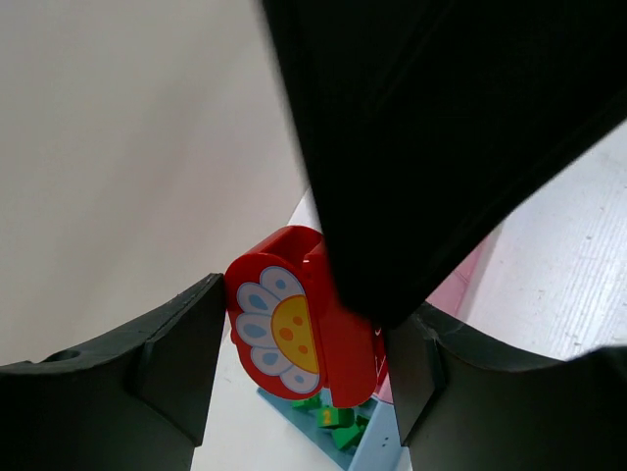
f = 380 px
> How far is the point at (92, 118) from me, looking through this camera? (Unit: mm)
About 471mm from the camera.
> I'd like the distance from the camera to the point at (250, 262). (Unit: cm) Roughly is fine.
Approximately 13cm.
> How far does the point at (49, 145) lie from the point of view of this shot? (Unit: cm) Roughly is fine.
Close to 45cm.
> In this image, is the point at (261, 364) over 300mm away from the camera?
No
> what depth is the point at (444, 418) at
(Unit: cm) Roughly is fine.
Maybe 7cm.
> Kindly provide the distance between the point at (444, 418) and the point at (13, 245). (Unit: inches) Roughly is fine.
Around 21in, point to point.
